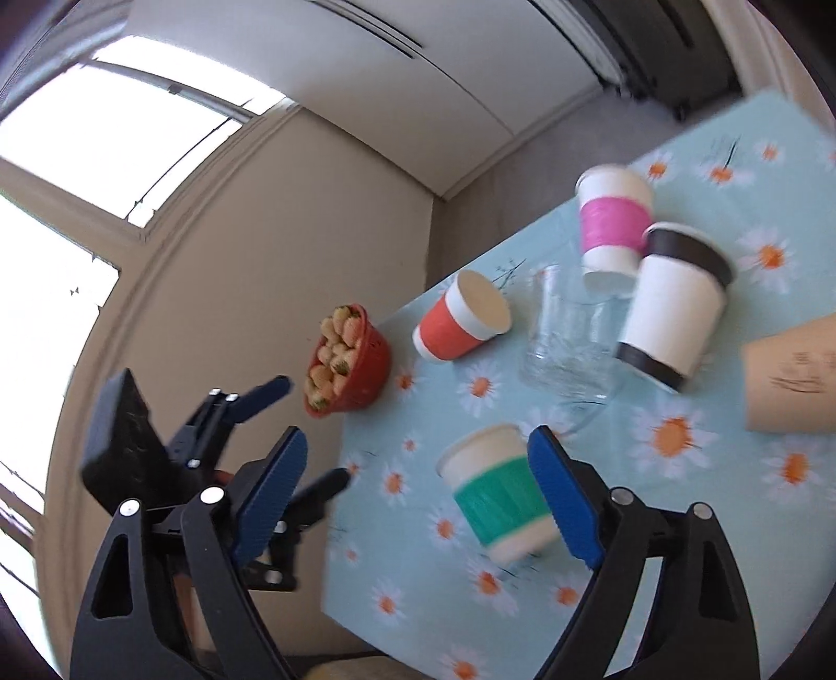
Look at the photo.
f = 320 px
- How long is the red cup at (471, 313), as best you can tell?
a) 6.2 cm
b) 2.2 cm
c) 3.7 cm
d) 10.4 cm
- d
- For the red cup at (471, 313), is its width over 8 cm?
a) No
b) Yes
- a
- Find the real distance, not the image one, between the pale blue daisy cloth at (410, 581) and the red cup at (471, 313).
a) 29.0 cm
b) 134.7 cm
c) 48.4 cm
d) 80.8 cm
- a
